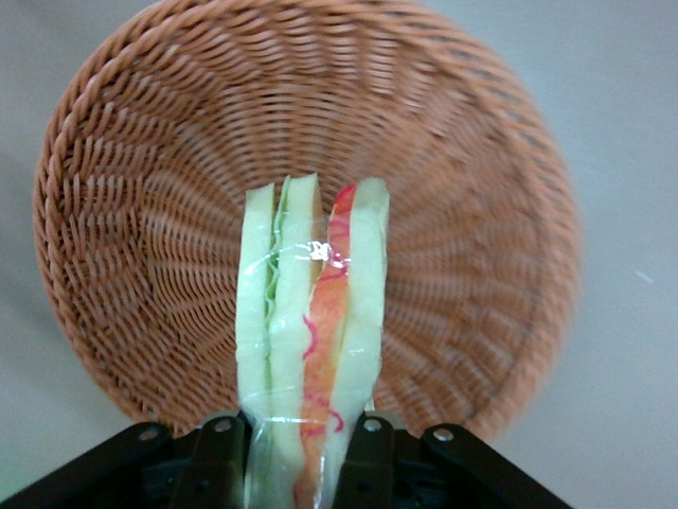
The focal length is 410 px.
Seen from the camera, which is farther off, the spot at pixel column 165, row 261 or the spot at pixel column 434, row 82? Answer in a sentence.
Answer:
Between the spot at pixel column 165, row 261 and the spot at pixel column 434, row 82, the object deeper in the scene is the spot at pixel column 165, row 261.
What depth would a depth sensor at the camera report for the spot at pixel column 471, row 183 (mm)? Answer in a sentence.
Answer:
The scene depth at the spot at pixel column 471, row 183 is 229 mm.
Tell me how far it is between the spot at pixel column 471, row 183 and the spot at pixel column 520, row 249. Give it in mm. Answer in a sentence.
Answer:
The actual distance between the spot at pixel column 471, row 183 and the spot at pixel column 520, row 249 is close to 45 mm.
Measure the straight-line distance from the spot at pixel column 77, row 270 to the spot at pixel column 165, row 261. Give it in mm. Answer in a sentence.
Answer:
The estimated distance from the spot at pixel column 165, row 261 to the spot at pixel column 77, row 270 is 50 mm.
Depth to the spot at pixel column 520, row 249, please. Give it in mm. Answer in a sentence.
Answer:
In this image, the depth of the spot at pixel column 520, row 249 is roughly 217 mm.
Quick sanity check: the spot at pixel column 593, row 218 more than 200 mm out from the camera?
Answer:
Yes.
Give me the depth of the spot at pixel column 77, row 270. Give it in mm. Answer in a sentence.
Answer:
In camera coordinates, the spot at pixel column 77, row 270 has a depth of 245 mm.
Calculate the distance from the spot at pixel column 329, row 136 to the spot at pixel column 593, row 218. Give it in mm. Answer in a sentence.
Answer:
A string stretched from the spot at pixel column 329, row 136 to the spot at pixel column 593, row 218 would measure 164 mm.
